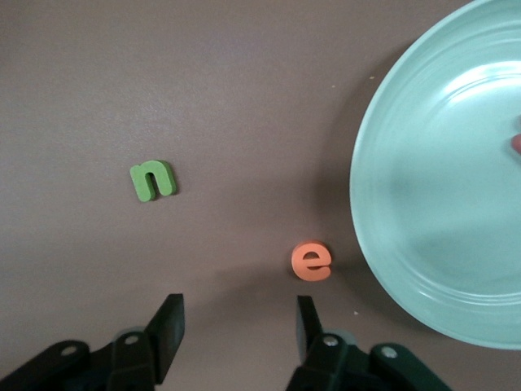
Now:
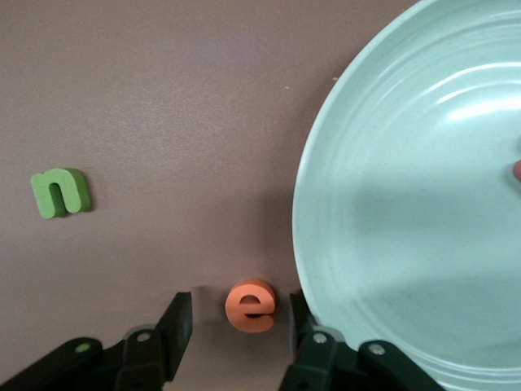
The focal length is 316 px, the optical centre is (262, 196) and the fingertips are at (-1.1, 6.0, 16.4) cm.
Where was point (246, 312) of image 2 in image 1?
[308, 265]
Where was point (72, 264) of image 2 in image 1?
[164, 237]
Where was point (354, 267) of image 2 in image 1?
[391, 225]
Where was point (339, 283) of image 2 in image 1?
[380, 237]
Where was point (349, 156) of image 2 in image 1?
[385, 139]
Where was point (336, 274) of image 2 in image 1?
[379, 231]
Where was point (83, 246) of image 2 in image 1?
[172, 222]
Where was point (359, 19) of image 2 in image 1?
[390, 28]
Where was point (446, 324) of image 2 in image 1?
[462, 265]
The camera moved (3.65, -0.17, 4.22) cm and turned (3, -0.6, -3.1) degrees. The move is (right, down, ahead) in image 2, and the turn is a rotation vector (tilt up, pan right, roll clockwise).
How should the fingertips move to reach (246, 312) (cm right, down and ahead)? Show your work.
Match in image 1: (308, 265)
Lens distortion: small
Corrected for the turn = (308, 265) rotated by (-3, 0.6, 3.1) degrees = (308, 285)
Parallax in x = 308 - 246 = 62 px
Pixels from centre = 308 - 262 = 46 px
Depth = (focal length · move right - pixels from centre · move ahead) / parallax = (316 · 3.65 - 46 · 4.22) / 62 = (1153.4 - 194.12) / 62 = 959.28 / 62 = 15.5 cm
Right of the camera = (x - centre x) · depth / focal length = (246 - 262) · 15.5 / 316 = -0.8 cm
Down from the camera = (y - centre y) · depth / focal length = (312 - 196) · 15.5 / 316 = 5.7 cm
Offset = (right, down, depth) - fingertips = (-0.8, 5.7, 15.5) - (-1.1, 6.0, 16.4) = (0.3, -0.3, -0.9) cm
Between the fingers? yes
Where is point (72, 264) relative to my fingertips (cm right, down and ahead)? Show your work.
Match in image 1: (164, 237)
Lens distortion: small
Corrected for the turn = (164, 237) rotated by (-3, 0.6, 3.1) degrees = (164, 248)
Parallax in x = 164 - 72 = 92 px
Pixels from centre = 164 - 262 = -98 px
Depth = (focal length · move right - pixels from centre · move ahead) / parallax = (316 · 3.65 - (-98) · 4.22) / 92 = (1153.4 - (-413.56)) / 92 = 1566.96 / 92 = 17.0 cm
Right of the camera ≈ -10.4 cm
Down from the camera ≈ 3.7 cm
Offset = (right, down, depth) - fingertips = (-10.4, 3.7, 17.0) - (-1.1, 6.0, 16.4) = (-9.3, -2.3, 0.6) cm
Between the fingers? no
